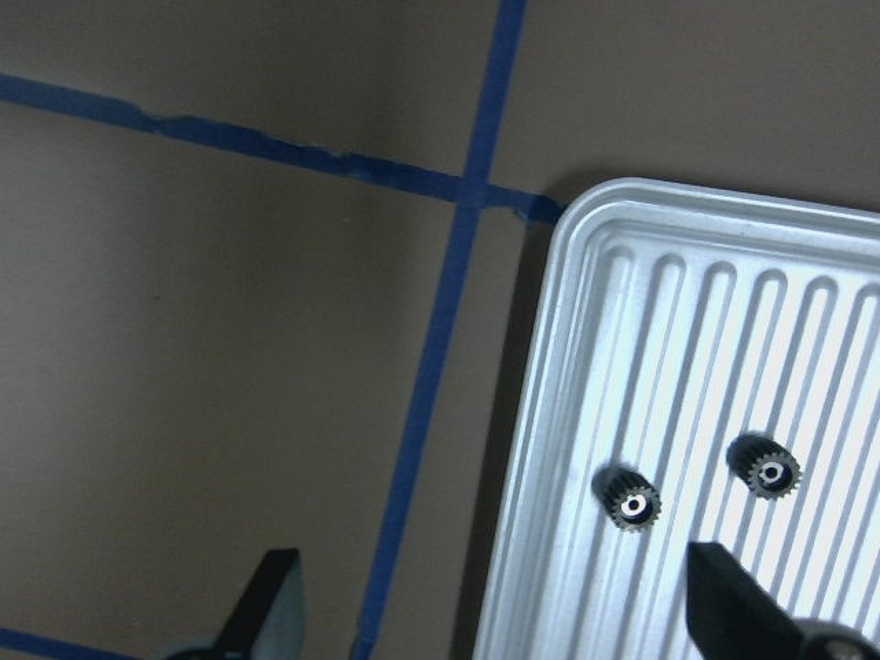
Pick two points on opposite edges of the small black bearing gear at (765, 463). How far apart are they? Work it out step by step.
Real size ≈ 2.0 cm
Edges: (746, 483), (782, 447)
Size in pixels = sqrt((782 - 746)^2 + (483 - 447)^2) = 51 px
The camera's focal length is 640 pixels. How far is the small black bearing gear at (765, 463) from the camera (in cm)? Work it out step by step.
Depth = focal length * real size / size in pixels = 640 * 2.0 / 51 = 25.1 cm
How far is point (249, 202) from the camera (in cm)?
24.8
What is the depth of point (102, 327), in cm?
25.8
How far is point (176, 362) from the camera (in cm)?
26.0
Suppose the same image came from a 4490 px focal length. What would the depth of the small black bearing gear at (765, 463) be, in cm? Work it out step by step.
Depth = focal length * real size / size in pixels = 4490 * 2.0 / 51 = 176.1 cm
